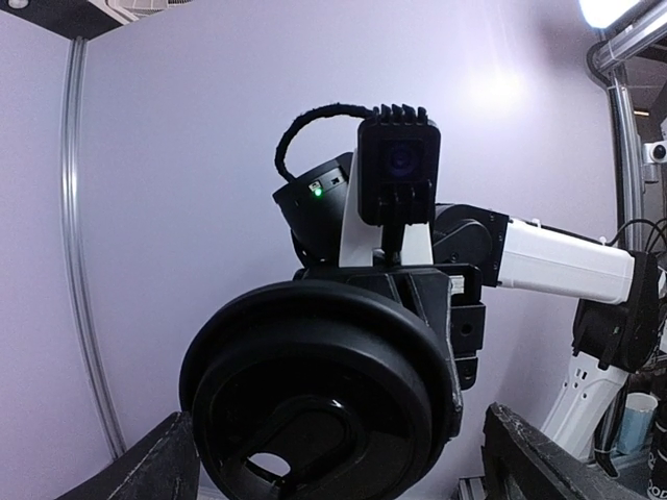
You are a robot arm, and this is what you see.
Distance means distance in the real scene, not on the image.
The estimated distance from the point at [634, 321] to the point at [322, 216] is 31.3 cm.
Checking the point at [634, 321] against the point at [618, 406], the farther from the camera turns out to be the point at [618, 406].
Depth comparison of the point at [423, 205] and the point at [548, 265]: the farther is the point at [548, 265].
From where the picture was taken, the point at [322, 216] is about 23.9 cm away.
